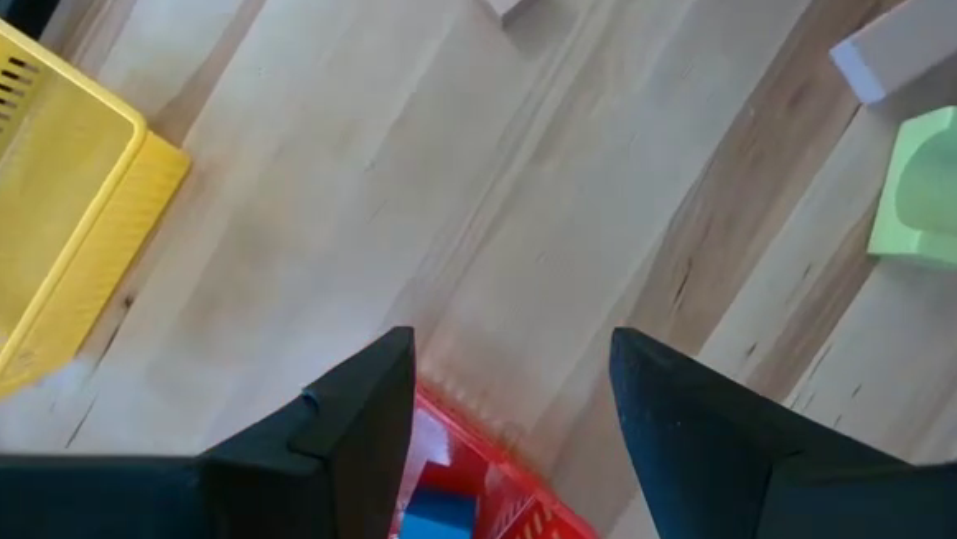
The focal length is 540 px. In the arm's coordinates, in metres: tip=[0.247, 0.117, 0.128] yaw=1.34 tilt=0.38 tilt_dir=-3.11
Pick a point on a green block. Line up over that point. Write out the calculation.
Green block: at (942, 157)
Spot straight below the gripper: (527, 308)
Offset right in the picture ≈ 0.174 m
Offset up in the picture ≈ 0.065 m
Picture right, in the arm's axes = (cos(yaw), sin(yaw)) = (cos(1.34), sin(1.34)) = (0.229, 0.973)
Picture up, in the arm's axes = (-sin(yaw), cos(yaw)) = (-0.973, 0.229)
Move = offset right × picture right + offset up × picture up = 0.174 × (0.229, 0.973) + 0.065 × (-0.973, 0.229) = (-0.023, 0.184) m
Goal = tip + move = (0.247, 0.117) + (-0.023, 0.184) = (0.224, 0.301) m
Length of the move = √((-0.023)² + 0.184²) = 0.185 m
Lined up already (within 0.02 m)? 0.185 ≥ 0.02, so no
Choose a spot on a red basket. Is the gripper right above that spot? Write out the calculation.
Red basket: at (460, 464)
Spot straight below the gripper: (527, 308)
Offset right in the picture ≈ -0.033 m
Offset up in the picture ≈ -0.075 m
Picture right, in the arm's axes = (cos(yaw), sin(yaw)) = (cos(1.34), sin(1.34)) = (0.229, 0.973)
Picture up, in the arm's axes = (-sin(yaw), cos(yaw)) = (-0.973, 0.229)
Move = offset right × picture right + offset up × picture up = -0.033 × (0.229, 0.973) + (-0.075) × (-0.973, 0.229) = (0.065, -0.049) m
Goal = tip + move = (0.247, 0.117) + (0.065, -0.049) = (0.312, 0.068) m
Length of the move = √(0.065² + (-0.049)²) = 0.081 m
Lined up (within 0.02 m)? 0.081 ≥ 0.02, so no
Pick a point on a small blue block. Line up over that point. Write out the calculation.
Small blue block: at (442, 513)
Spot straight below the gripper: (527, 308)
Offset right in the picture ≈ -0.037 m
Offset up in the picture ≈ -0.090 m
Picture right, in the arm's axes = (cos(yaw), sin(yaw)) = (cos(1.34), sin(1.34)) = (0.229, 0.973)
Picture up, in the arm's axes = (-sin(yaw), cos(yaw)) = (-0.973, 0.229)
Move = offset right × picture right + offset up × picture up = -0.037 × (0.229, 0.973) + (-0.090) × (-0.973, 0.229) = (0.079, -0.057) m
Goal = tip + move = (0.247, 0.117) + (0.079, -0.057) = (0.326, 0.060) m
Length of the move = √(0.079² + (-0.057)²) = 0.097 m
Lined up already (within 0.02 m)? 0.097 ≥ 0.02, so no
